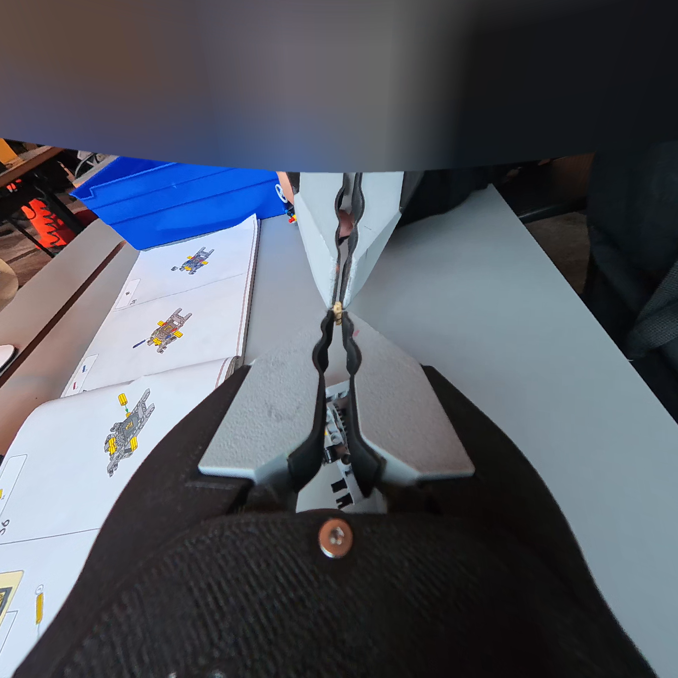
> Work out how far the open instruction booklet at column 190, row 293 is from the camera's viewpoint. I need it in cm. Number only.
34.0
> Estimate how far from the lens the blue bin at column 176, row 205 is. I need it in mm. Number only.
405
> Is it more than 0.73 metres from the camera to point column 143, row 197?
no
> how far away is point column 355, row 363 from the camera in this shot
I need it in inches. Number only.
4.0
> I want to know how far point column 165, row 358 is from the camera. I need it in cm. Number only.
27.6
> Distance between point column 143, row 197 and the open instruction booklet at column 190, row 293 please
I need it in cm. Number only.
17.9
